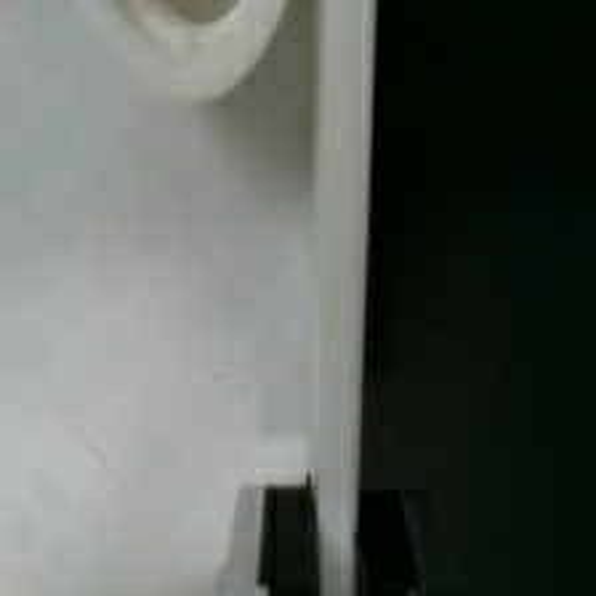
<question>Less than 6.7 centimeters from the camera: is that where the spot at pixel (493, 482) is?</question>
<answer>no</answer>
